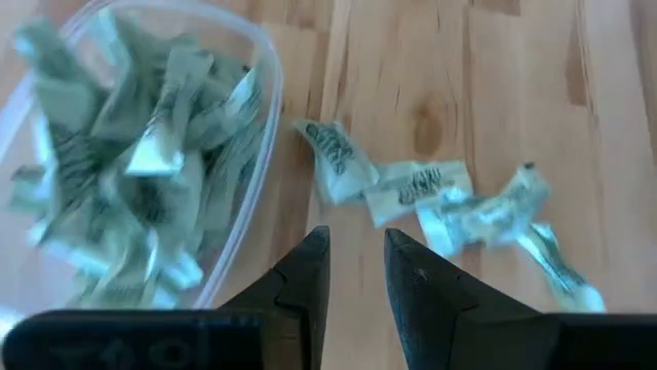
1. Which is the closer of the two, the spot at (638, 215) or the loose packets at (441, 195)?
The loose packets at (441, 195)
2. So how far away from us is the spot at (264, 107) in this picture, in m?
0.19 meters
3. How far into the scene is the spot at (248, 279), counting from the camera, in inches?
7 inches
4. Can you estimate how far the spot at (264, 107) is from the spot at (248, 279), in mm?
94 millimeters
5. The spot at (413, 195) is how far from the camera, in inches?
7 inches
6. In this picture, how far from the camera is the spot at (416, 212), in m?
0.18 meters
